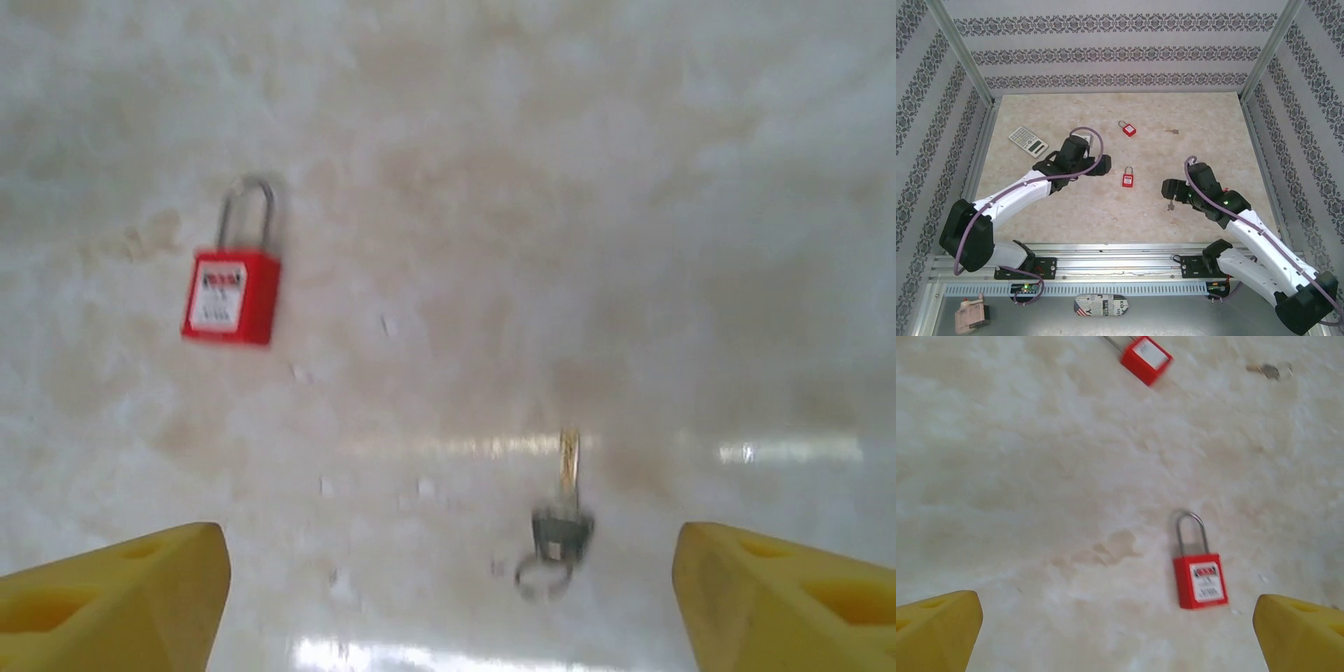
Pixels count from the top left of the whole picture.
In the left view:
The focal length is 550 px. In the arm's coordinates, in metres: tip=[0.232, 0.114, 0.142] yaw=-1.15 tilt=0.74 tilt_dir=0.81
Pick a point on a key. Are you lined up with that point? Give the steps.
Key: pixel (563, 516)
Going straight down, the gripper lands at: (560, 501)
Error right in the picture ≈ 0.001 m
Error up in the picture ≈ -0.006 m
Picture right, in the arm's axes = (cos(yaw), sin(yaw)) = (cos(-1.15), sin(-1.15)) = (0.408, -0.913)
Picture up, in the arm's axes = (-sin(yaw), cos(yaw)) = (0.913, 0.408)
Move = error right × picture right + error up × picture up = 0.001 × (0.408, -0.913) + (-0.006) × (0.913, 0.408) = (-0.005, -0.003) m
Goal = tip + move = (0.232, 0.114) + (-0.005, -0.003) = (0.227, 0.111) m
Length of the move = √((-0.005)² + (-0.003)²) = 0.006 m
Lined up (within 0.02 m)? 0.006 < 0.02, so yes
